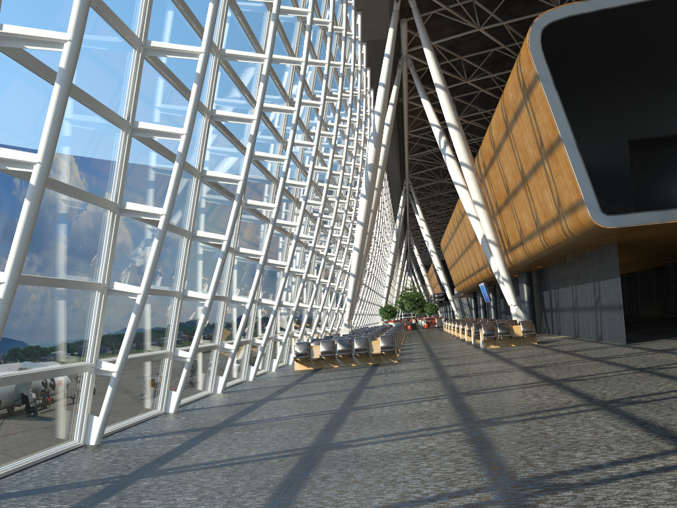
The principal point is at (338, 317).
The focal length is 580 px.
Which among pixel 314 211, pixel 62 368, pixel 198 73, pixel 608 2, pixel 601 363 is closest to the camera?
pixel 62 368

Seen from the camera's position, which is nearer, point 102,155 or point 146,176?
point 102,155

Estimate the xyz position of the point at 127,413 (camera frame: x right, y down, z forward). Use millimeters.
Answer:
(-3442, 1565, 9527)

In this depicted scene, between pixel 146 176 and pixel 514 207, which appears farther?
pixel 514 207

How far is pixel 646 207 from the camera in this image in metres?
21.4

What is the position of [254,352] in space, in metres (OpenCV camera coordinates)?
(-2.45, 1.01, 16.92)

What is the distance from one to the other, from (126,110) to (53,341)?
329 centimetres

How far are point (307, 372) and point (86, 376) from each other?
9.67 m

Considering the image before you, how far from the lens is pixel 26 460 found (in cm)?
703

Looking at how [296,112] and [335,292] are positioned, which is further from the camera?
[335,292]

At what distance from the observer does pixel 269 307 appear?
1784 cm

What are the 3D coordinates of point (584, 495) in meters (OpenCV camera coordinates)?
(1.77, 1.28, 4.18)

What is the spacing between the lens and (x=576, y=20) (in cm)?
1420

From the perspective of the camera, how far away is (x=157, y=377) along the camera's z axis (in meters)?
10.5

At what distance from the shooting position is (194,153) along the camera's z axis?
10448 mm

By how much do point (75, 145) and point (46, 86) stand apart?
2.64 feet

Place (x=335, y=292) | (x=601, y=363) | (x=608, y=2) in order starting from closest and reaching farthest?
(x=601, y=363) → (x=608, y=2) → (x=335, y=292)

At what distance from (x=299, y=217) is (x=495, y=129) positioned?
823 cm

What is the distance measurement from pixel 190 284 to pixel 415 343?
19.1 m

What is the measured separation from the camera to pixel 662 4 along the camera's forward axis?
14029 millimetres

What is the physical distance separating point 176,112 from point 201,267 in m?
3.21

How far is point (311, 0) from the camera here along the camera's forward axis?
43.1ft

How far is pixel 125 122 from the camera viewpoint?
786 centimetres
